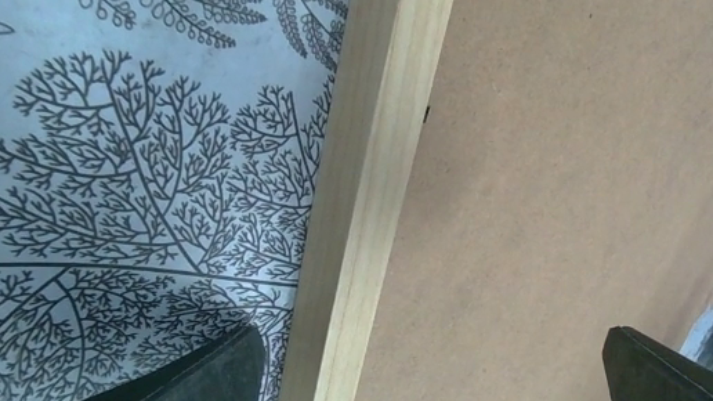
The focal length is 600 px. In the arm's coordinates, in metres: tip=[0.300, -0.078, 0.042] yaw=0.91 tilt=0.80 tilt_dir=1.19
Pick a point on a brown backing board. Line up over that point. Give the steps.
Brown backing board: pixel (643, 31)
Where the gripper would land: (388, 296)
Offset right in the picture ≈ 0.120 m
Offset up in the picture ≈ 0.043 m
Picture right, in the arm's axes = (cos(yaw), sin(yaw)) = (cos(0.91), sin(0.91)) = (0.614, 0.790)
Picture up, in the arm's axes = (-sin(yaw), cos(yaw)) = (-0.790, 0.614)
Move = offset right * picture right + offset up * picture up = 0.120 * (0.614, 0.790) + 0.043 * (-0.790, 0.614) = (0.040, 0.121) m
Target = tip + move = (0.300, -0.078) + (0.040, 0.121) = (0.340, 0.043) m
Distance to move = sqrt(0.040^2 + 0.121^2) = 0.127 m
Lined up to begin with (within 0.02 m)? 0.127 >= 0.02, so no
